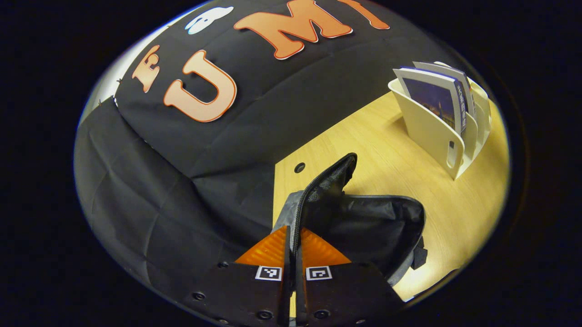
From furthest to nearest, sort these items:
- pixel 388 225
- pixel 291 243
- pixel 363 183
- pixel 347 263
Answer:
pixel 363 183, pixel 388 225, pixel 291 243, pixel 347 263

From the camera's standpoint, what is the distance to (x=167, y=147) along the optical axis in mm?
605

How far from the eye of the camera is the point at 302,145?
701 millimetres

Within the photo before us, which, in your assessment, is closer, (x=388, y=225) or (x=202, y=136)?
(x=388, y=225)

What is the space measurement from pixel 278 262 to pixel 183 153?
83.7 centimetres

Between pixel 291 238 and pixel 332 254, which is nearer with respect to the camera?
pixel 332 254

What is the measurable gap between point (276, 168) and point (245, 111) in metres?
0.36

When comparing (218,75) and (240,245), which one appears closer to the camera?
(218,75)

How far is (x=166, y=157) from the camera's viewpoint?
25.62 inches

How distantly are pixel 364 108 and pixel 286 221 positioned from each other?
630 millimetres

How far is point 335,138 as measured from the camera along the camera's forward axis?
1.923 ft

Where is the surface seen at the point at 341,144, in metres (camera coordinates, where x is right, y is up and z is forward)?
(0.198, 0.102, 0.536)

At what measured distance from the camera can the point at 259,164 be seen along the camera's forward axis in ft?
2.51

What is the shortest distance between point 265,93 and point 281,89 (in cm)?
6.3

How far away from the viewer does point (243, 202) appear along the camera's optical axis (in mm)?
844

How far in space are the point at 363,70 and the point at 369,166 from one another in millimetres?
468

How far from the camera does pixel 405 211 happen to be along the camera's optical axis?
0.704ft

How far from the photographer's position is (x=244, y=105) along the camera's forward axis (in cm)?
51.8

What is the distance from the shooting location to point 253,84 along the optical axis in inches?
17.96

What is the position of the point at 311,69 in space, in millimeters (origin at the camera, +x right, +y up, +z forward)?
(79, 424, 428)

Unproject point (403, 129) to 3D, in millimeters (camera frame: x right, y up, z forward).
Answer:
(381, 146, 366)

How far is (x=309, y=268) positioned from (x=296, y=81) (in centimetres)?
59.7

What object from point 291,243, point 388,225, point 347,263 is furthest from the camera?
point 388,225
